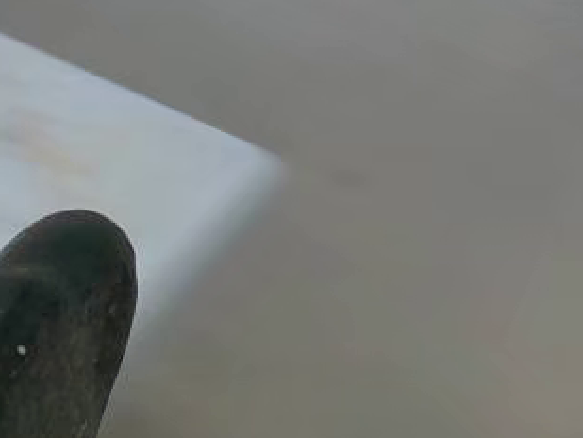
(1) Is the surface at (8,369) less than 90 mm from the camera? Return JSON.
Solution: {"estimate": true}
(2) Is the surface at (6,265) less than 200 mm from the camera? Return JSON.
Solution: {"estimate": true}
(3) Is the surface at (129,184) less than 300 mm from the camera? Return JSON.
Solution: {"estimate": false}
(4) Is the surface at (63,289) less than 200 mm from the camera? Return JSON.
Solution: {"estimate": true}
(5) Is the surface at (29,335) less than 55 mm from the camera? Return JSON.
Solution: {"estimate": false}
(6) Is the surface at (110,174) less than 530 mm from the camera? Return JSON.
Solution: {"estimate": true}
